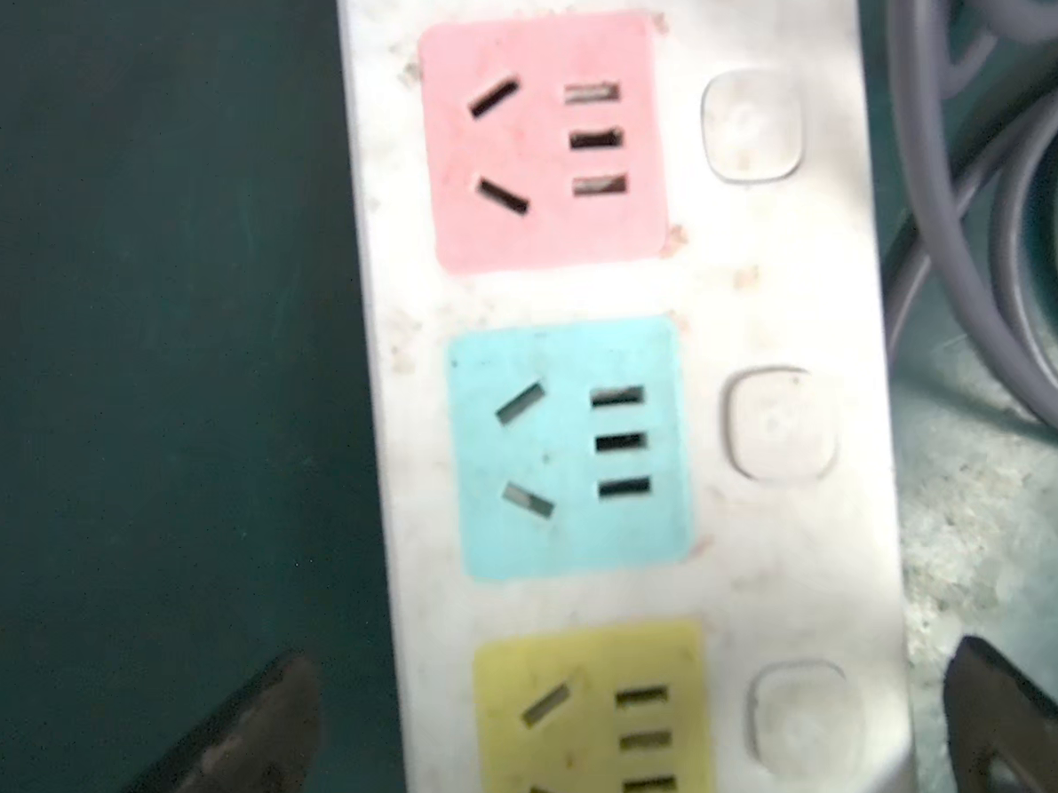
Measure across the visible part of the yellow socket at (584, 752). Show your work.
Physical span ≈ 3.3 cm
Opposite edges: (481, 763), (712, 739)
Span in the image = √((712 − 481)² + (763 − 739)²) = 232 px
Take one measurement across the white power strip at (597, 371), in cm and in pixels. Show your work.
Physical span ≈ 7.5 cm
Opposite edges: (372, 390), (883, 347)
Span in the image = √((883 − 372)² + (390 − 347)²) = 513 px
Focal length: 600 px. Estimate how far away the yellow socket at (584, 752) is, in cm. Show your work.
Depth = focal length × physical span / span in the image = 600 × 3.3 / 232 = 8.5 cm
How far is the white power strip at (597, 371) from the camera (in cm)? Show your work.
Depth = focal length × physical span / span in the image = 600 × 7.5 / 513 = 8.8 cm
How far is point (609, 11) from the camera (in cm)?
8.6
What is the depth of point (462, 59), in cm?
8.5
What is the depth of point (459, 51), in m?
0.085
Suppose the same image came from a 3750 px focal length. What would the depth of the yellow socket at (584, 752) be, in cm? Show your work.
Depth = focal length × physical span / span in the image = 3750 × 3.3 / 232 = 53.3 cm
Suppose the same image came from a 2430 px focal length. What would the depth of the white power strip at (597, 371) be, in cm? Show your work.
Depth = focal length × physical span / span in the image = 2430 × 7.5 / 513 = 35.5 cm
